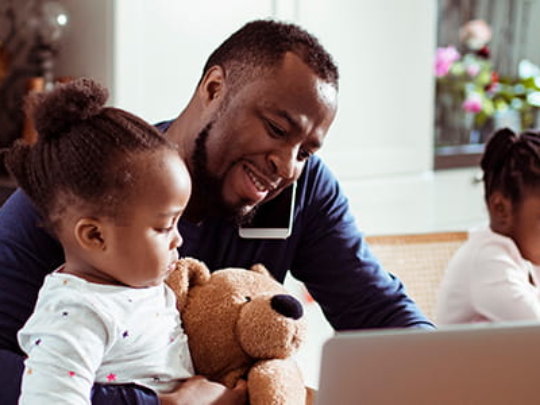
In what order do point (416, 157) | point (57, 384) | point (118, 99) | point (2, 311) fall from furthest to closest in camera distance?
point (416, 157)
point (118, 99)
point (2, 311)
point (57, 384)

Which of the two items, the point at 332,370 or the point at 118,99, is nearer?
the point at 332,370

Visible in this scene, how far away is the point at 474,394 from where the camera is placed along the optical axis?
37.6 inches

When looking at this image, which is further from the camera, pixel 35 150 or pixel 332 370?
pixel 35 150

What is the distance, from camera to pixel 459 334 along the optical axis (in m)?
0.92

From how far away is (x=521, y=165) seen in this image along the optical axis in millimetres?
2191

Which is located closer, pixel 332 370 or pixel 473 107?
pixel 332 370

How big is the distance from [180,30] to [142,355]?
169cm

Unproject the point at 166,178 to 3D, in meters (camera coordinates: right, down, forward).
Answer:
(-0.11, -0.03, 1.26)

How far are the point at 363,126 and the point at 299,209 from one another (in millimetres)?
1754

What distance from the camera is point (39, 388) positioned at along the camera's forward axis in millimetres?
1155

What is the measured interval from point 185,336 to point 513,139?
3.53ft

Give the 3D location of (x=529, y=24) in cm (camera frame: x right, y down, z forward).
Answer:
(110, -75, 490)

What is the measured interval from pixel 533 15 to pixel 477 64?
2.62ft

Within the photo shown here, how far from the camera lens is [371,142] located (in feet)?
11.4

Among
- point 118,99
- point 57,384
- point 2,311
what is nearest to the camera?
point 57,384

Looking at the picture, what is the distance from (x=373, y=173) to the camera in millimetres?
3486

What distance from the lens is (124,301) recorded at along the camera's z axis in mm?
1266

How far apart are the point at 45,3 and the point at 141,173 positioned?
5.69ft

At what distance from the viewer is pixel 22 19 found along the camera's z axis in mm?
3019

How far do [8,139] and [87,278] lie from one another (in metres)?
1.81

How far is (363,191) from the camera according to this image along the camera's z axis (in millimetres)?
3428

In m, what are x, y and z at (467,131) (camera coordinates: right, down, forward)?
(0.73, -0.26, 4.26)
